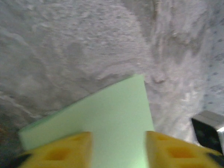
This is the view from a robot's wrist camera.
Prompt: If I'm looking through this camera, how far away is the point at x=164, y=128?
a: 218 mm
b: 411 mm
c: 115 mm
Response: a

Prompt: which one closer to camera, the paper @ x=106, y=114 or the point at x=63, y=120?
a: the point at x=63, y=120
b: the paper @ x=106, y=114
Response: a

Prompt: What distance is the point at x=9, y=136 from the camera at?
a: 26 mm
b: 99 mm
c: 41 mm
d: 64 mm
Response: d

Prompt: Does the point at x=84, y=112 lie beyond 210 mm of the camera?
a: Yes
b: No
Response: b

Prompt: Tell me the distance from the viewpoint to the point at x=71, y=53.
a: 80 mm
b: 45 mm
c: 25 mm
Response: a

